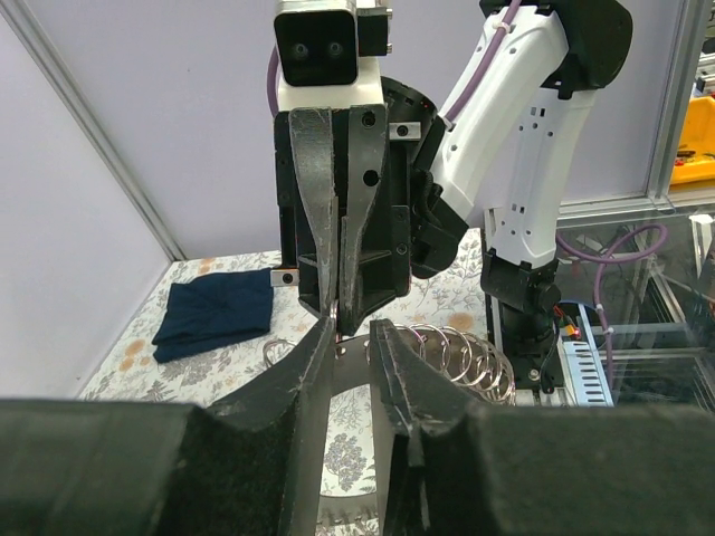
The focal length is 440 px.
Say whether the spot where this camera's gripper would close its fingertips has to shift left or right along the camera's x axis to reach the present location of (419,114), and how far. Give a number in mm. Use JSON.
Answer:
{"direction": "right", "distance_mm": 45}

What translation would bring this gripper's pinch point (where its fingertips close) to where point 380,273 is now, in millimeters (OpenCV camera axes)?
(14, -19, 80)

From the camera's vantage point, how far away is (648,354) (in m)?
0.550

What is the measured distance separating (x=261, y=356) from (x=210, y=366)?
0.093 meters

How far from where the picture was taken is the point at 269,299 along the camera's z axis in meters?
0.801

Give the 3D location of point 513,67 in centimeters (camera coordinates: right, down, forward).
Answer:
(12.4, -16.8, 35.0)

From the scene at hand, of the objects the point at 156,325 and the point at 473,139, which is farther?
the point at 156,325

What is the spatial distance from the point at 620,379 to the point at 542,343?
3.91 inches

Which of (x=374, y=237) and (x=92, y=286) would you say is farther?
(x=92, y=286)

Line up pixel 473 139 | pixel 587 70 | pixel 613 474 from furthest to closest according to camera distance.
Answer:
pixel 587 70 → pixel 473 139 → pixel 613 474

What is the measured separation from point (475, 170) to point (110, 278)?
80.5 cm

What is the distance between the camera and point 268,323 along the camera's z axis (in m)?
0.760

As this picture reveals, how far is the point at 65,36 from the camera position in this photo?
0.761 meters

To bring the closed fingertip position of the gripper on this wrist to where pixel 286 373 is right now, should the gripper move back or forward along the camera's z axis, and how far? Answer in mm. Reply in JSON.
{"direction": "back", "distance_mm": 55}

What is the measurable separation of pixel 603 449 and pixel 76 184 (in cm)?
99.3

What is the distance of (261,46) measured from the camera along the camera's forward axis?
72.7 centimetres

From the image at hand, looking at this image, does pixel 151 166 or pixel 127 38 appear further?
pixel 151 166

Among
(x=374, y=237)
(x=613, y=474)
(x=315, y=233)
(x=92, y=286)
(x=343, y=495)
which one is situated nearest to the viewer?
(x=613, y=474)

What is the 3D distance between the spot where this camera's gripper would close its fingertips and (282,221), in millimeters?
108

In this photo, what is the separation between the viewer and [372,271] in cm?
22.7

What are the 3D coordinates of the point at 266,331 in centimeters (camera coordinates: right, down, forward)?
(-16.3, 9.9, 75.4)

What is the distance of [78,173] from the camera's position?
32.85 inches

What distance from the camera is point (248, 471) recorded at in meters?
0.050

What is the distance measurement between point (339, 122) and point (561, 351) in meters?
0.501

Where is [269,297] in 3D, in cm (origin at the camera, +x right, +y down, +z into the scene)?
(-16.8, 4.3, 80.6)

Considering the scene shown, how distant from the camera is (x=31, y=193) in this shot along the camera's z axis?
0.742 metres

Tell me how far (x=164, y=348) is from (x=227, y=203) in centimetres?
34.3
